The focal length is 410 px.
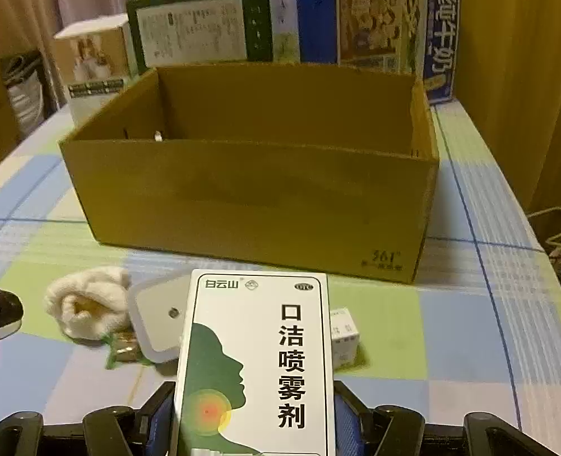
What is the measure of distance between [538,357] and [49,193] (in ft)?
2.007

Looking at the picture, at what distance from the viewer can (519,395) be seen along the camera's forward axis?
0.272 metres

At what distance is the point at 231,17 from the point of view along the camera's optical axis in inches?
20.07

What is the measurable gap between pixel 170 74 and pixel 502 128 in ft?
2.192

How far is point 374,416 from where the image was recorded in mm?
90

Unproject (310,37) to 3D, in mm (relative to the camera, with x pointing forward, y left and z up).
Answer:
(574, -47, 282)

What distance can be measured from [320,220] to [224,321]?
21.8cm

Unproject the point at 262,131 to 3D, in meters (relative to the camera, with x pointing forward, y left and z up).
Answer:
(0.537, 0.022, 0.126)

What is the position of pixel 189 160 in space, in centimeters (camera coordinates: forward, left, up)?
(33.3, 7.3, 5.6)

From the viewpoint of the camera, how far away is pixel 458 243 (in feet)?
1.365

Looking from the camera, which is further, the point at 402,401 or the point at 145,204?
the point at 145,204

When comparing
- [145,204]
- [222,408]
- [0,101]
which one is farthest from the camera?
[0,101]

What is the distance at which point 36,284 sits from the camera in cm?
38.5

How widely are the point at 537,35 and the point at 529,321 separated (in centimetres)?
63.3

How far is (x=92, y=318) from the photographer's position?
12.44 inches

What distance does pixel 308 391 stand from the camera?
12.3cm

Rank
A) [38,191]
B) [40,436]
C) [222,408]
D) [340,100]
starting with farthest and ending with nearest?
1. [38,191]
2. [340,100]
3. [222,408]
4. [40,436]

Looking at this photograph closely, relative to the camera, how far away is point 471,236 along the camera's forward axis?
425mm

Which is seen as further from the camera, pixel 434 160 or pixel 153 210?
pixel 153 210

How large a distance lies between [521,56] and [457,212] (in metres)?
0.486

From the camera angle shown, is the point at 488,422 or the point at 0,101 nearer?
the point at 488,422

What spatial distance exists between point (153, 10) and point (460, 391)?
1.882ft

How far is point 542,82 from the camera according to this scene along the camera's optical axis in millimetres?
707
